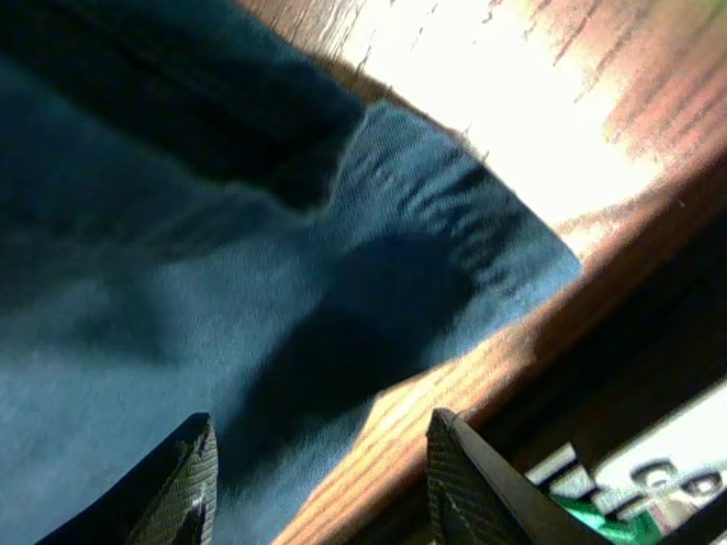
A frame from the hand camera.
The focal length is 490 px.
* **the spot at pixel x=199, y=162 z-depth (inches):** 2.9
* **larger camera distance the spot at pixel x=518, y=447 or the spot at pixel x=688, y=320:** spot at pixel x=518, y=447
* **nearer the camera, the spot at pixel x=556, y=438 or the spot at pixel x=564, y=137:** spot at pixel x=564, y=137
* **measured depth of the spot at pixel x=532, y=206 (inches):** 3.8
* **est. distance the spot at pixel x=335, y=188 to the spot at pixel x=518, y=447 (inches):** 3.8
* **the spot at pixel x=335, y=188 depth (from camera) (inches):** 3.1
